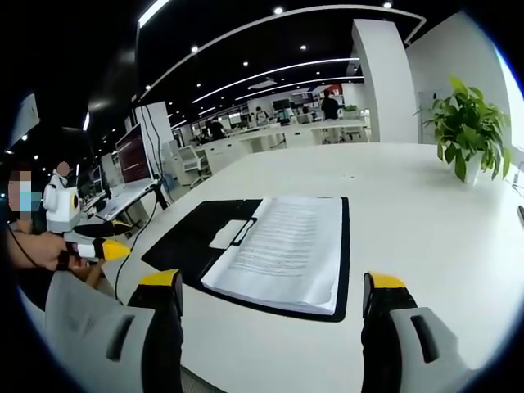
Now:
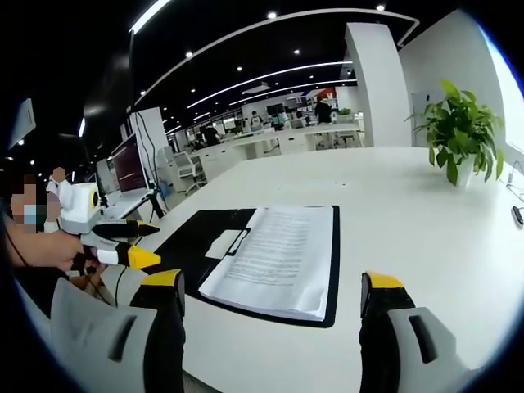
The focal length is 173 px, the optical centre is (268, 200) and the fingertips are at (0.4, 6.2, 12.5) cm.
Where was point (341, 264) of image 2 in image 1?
[351, 255]
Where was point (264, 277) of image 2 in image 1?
[271, 267]
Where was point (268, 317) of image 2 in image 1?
[274, 310]
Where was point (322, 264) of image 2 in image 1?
[332, 254]
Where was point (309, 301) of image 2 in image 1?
[319, 293]
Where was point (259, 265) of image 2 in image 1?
[266, 256]
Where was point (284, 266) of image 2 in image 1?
[293, 256]
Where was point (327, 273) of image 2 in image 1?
[338, 264]
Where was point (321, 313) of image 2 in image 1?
[331, 307]
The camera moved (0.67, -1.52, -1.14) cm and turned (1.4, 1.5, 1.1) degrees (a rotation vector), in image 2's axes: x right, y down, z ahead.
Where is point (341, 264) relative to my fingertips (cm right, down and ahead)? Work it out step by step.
In image 1: (351, 255)
Lens distortion: too large to triangulate
Depth by eye ≈ 26.7 cm
Right of the camera ≈ 12.7 cm
Down from the camera ≈ 11.1 cm
From the fingertips = (right, down, depth) - fingertips = (12.7, 11.1, 26.7) - (0.4, 6.2, 12.5) = (12.3, 4.9, 14.2) cm
If I closed now, would that point be between the fingertips? no
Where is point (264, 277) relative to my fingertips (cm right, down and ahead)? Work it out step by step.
In image 1: (271, 267)
Lens distortion: small
Corrected for the turn = (271, 267) rotated by (-1.4, -1.5, -1.1) degrees = (268, 272)
Disparity in y = 272 - 277 = -5 px, too small to triangulate
Depth by eye ≈ 27.1 cm
Right of the camera ≈ -0.8 cm
Down from the camera ≈ 13.0 cm
From the fingertips = (right, down, depth) - fingertips = (-0.8, 13.0, 27.1) - (0.4, 6.2, 12.5) = (-1.2, 6.8, 14.6) cm
If I closed now, would that point be between the fingertips? no
